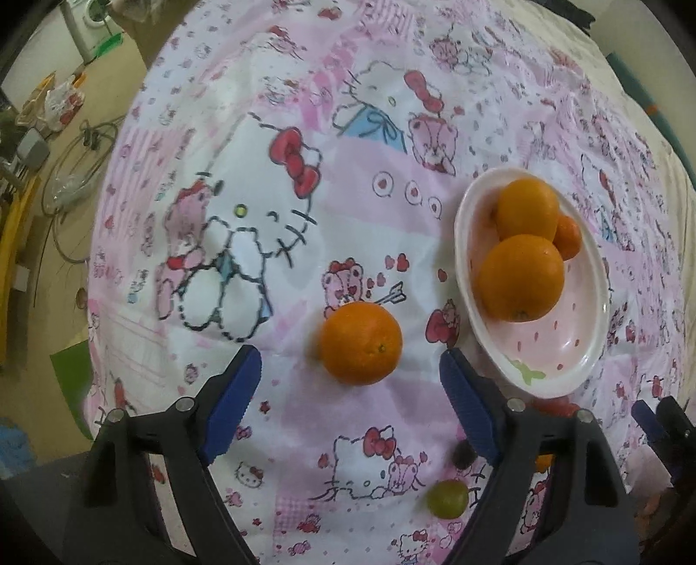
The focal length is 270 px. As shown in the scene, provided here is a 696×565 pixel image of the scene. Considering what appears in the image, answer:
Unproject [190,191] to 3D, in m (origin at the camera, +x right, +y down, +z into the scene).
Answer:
(-0.096, -0.053, 0.134)

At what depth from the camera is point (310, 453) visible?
0.126 m

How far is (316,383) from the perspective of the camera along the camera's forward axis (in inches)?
5.50

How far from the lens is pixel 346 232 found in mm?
160

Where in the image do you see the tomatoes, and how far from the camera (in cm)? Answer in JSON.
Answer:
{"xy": [555, 407], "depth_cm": 14.9}

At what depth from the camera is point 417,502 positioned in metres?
0.134

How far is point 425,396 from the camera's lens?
0.508ft

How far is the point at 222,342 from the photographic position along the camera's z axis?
125mm

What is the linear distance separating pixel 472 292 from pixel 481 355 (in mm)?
47

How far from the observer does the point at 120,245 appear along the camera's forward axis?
0.151 m

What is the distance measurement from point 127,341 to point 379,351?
155mm

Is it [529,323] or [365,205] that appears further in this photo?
[529,323]

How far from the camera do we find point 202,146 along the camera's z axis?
144 mm

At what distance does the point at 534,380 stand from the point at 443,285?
104 millimetres

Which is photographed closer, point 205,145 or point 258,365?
point 258,365

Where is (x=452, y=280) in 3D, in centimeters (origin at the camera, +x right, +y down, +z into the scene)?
(6.9, 0.1, 17.1)

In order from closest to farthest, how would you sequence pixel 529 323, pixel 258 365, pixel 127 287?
pixel 258 365
pixel 127 287
pixel 529 323

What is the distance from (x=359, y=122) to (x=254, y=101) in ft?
0.257

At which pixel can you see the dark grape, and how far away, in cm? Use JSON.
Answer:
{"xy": [463, 454], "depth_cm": 15.1}
